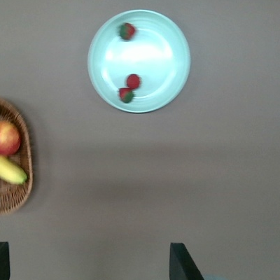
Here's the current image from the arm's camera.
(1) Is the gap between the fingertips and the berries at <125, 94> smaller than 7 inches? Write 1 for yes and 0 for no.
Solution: 0
